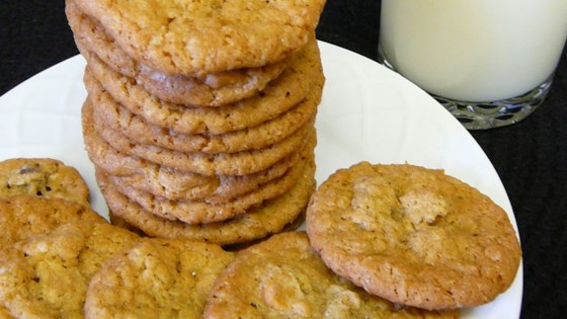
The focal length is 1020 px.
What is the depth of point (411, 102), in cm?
40.1
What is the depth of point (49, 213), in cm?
34.4
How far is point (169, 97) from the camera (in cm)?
31.2
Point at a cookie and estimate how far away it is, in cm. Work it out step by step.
Location: (222, 114)
Edges: (90, 92), (321, 86)
Span in pixels = √((321 − 90)² + (92 − 86)²) = 231 px
Actual span ≈ 7.2 cm
Distance from the camera = focal length × actual span / span in pixels = 1020 × 7.2 / 231 = 31.8 cm
